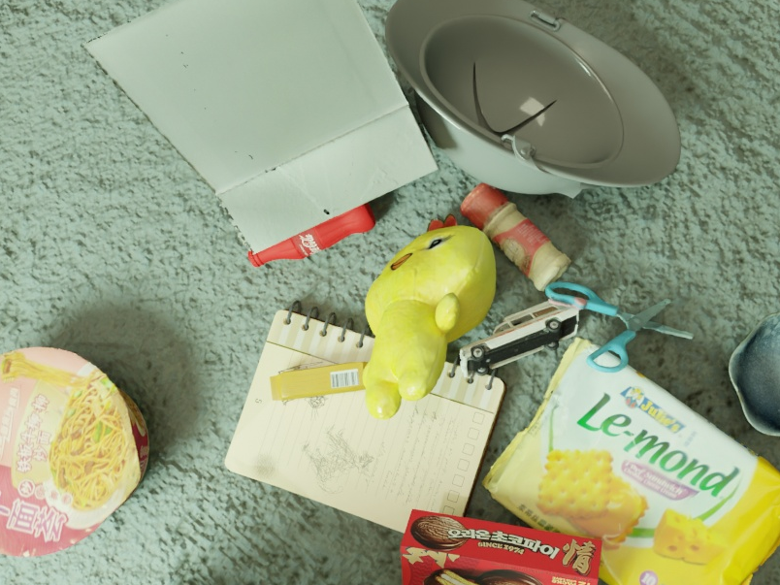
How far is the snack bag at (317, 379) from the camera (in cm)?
78.6
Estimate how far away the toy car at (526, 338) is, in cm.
78.3
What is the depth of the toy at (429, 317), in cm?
74.5
